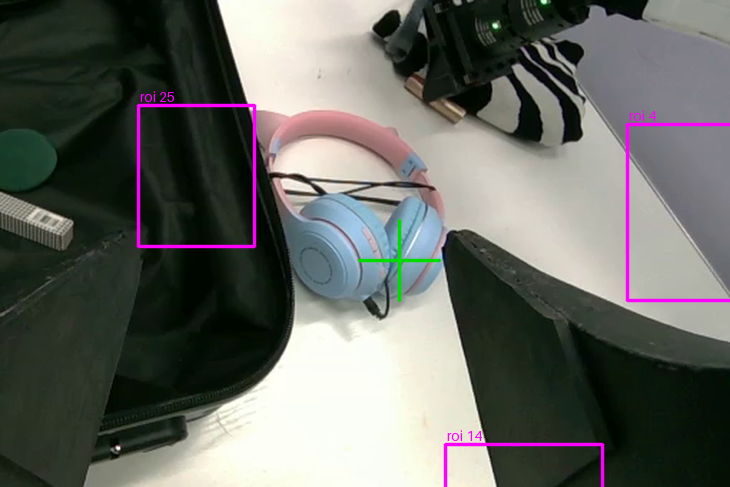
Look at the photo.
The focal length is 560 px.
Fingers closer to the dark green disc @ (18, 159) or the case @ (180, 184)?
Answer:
The case.
